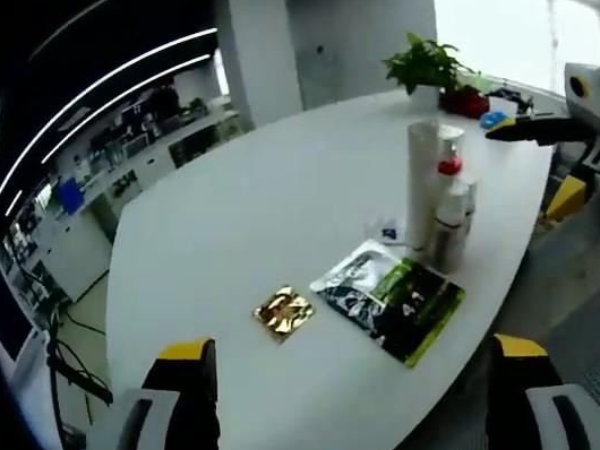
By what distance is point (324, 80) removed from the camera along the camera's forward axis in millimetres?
2838

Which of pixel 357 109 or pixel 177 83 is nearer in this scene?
pixel 357 109

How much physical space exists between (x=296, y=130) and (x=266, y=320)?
0.82 metres

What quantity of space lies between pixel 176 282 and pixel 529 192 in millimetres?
719

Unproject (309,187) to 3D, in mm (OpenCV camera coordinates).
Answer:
(20, -82, 514)

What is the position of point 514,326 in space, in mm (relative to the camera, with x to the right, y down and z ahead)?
(240, 116, 173)

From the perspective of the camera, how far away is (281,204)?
0.49m

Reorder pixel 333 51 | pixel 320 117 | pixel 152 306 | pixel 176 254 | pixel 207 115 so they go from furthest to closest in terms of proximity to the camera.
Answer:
pixel 207 115
pixel 333 51
pixel 320 117
pixel 176 254
pixel 152 306

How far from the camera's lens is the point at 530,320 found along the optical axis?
0.534 feet

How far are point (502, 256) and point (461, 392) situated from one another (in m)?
0.20

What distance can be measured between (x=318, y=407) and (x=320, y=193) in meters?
0.38

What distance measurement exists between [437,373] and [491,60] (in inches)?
94.90

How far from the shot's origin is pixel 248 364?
0.784 feet

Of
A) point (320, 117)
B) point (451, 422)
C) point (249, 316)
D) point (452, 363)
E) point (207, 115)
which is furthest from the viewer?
point (207, 115)

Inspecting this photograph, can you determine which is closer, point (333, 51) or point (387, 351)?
point (387, 351)

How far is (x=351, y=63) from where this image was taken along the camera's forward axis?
240.1cm

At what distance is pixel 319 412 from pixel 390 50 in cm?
287.0

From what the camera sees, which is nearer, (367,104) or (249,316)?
(249,316)

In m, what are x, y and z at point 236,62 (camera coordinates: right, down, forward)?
(-0.810, -1.814, 2.195)

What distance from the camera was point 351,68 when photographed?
2446 mm

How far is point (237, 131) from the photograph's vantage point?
255.7 centimetres

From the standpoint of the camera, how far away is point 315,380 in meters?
0.21

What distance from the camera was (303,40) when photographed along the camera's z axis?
2.62 metres
